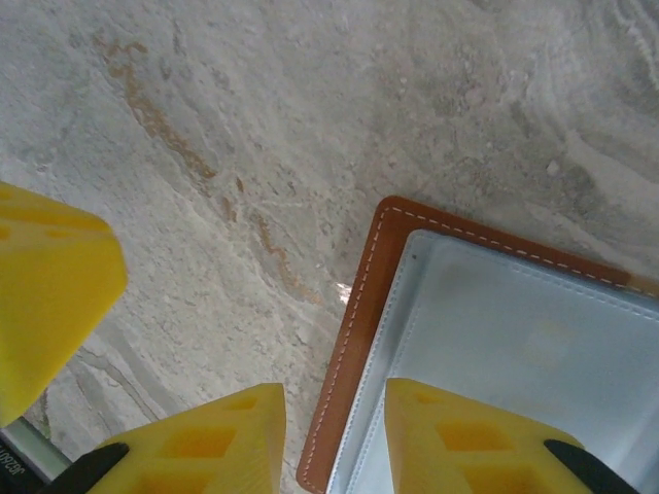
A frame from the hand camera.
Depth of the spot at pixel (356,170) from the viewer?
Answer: ~11.1 cm
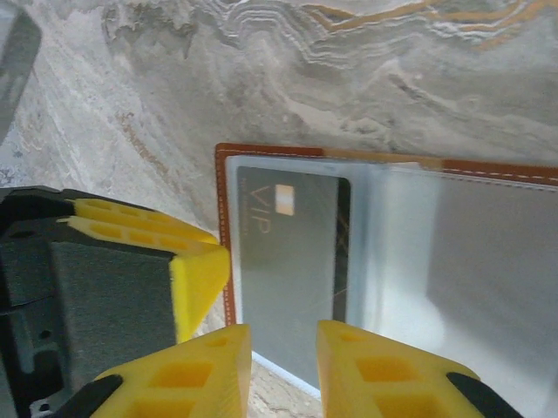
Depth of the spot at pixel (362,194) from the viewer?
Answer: ~11.2 cm
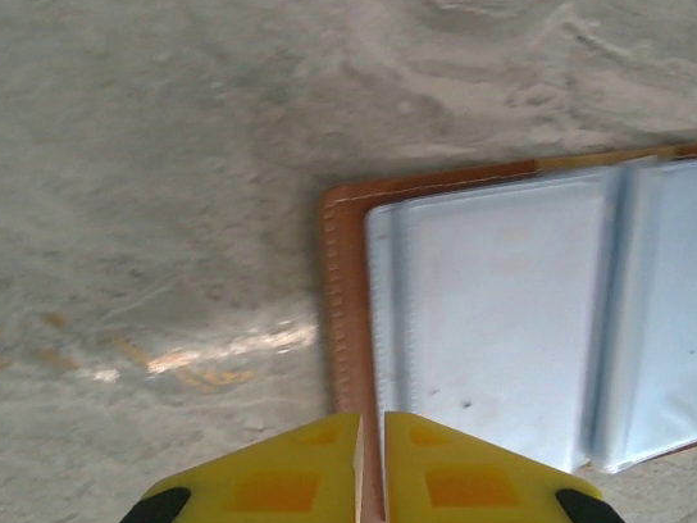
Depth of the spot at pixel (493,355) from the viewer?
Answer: ~13.0 cm
